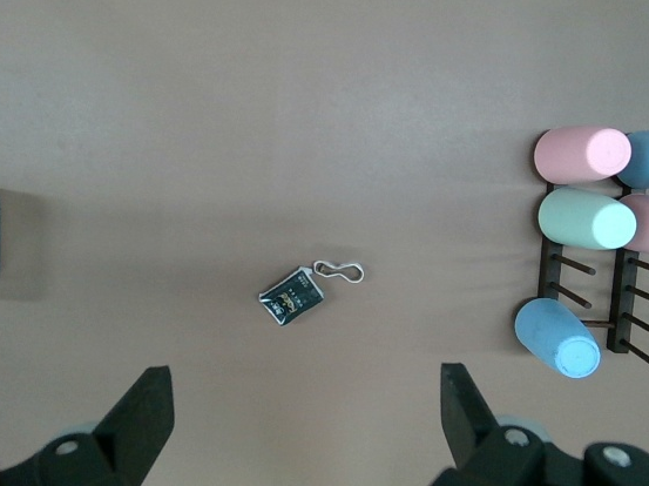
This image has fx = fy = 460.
Could you tell me whether the teal cylinder located at <581, 218> would fit into a gap 4.7 inches wide? yes
Along its longest axis, how long is the teal cylinder located at <581, 218> (inches)? Digits only. 4.9
